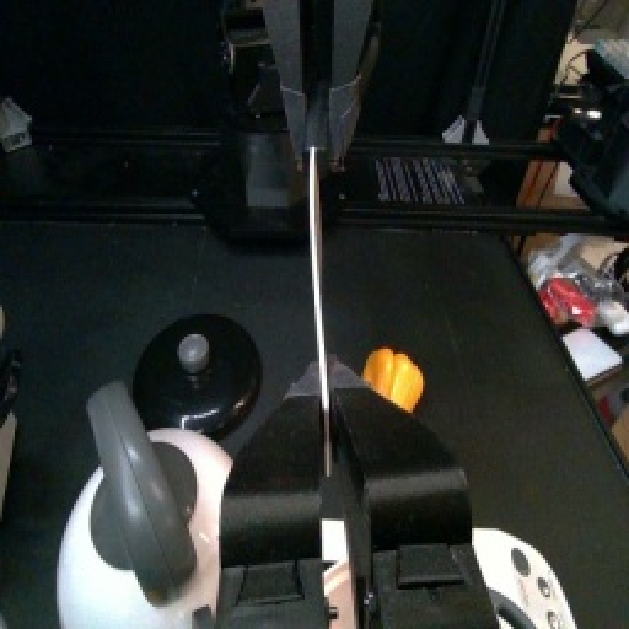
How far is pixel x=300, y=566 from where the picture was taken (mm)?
It's about 70 mm away.
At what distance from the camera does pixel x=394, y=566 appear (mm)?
I'd say 71 mm.
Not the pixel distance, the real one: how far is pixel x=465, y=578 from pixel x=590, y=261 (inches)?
Roughly 26.4 in in a straight line.
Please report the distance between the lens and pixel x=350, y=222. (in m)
The camera is 0.559 m from pixel x=350, y=222.
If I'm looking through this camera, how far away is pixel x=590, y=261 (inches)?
I'd say 23.5 in.
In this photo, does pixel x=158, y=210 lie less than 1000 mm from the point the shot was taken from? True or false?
True
